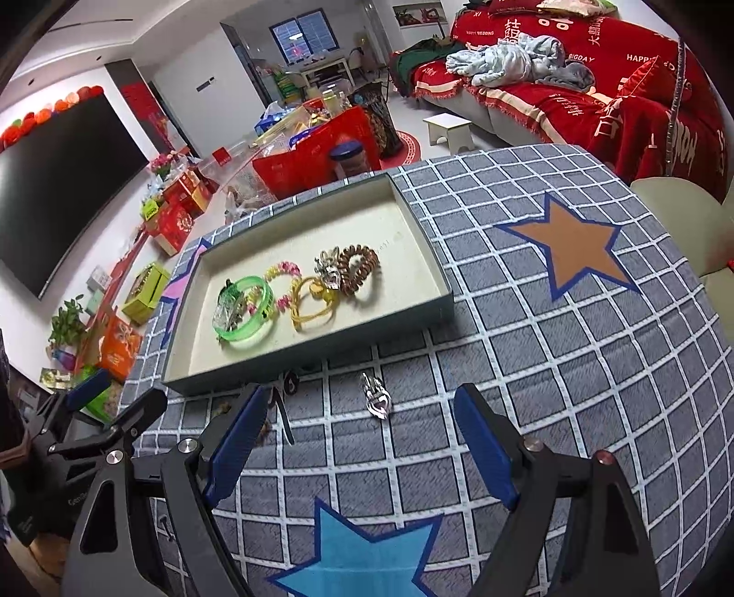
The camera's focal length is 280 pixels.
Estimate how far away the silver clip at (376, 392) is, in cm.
20.7
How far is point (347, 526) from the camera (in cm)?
15.1
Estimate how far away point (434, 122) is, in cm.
134.8
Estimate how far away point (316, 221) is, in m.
0.349
